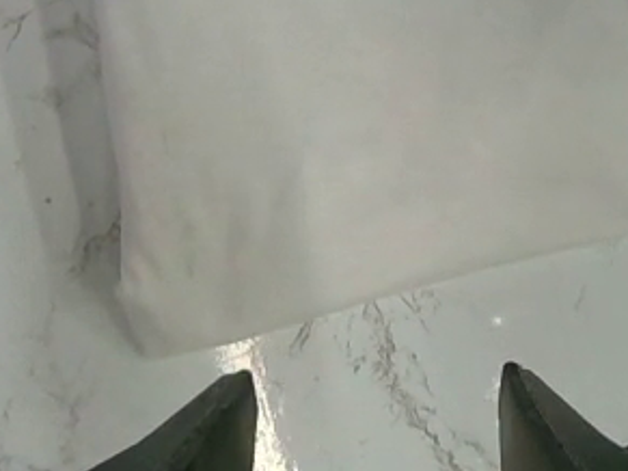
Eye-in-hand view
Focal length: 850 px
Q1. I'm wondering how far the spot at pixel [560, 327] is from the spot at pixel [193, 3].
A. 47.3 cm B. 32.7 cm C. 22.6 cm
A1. C

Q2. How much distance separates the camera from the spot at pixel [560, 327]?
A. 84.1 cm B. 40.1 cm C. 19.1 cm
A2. B

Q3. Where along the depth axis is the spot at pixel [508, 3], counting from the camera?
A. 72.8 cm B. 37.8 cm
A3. B

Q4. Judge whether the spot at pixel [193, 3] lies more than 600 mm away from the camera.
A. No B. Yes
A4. A

